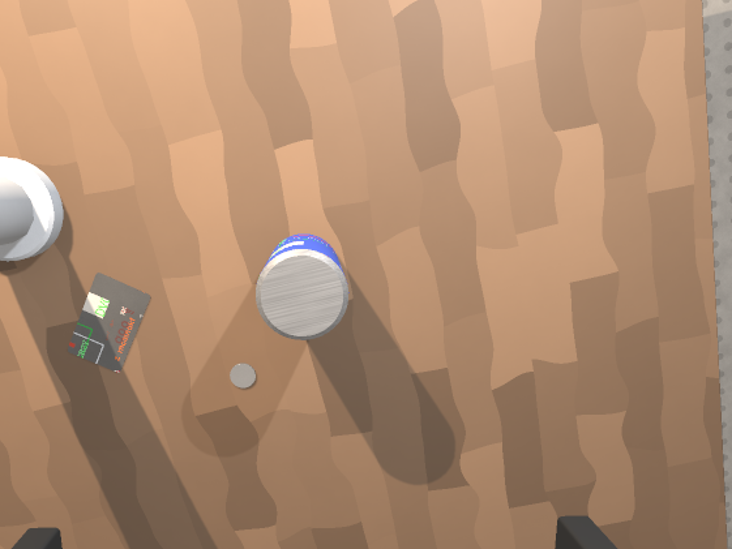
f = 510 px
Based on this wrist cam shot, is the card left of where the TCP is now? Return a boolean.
True
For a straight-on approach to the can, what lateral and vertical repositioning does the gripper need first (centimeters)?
Left by 0.3 cm, up by 1.3 cm
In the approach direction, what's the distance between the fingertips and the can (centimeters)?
25.4 cm
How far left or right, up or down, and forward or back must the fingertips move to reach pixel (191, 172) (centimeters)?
Left by 10.3 cm, up by 10.0 cm, forward by 37.4 cm
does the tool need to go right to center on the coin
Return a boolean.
False
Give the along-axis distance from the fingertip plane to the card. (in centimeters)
37.9 cm
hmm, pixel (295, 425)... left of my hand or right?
Left
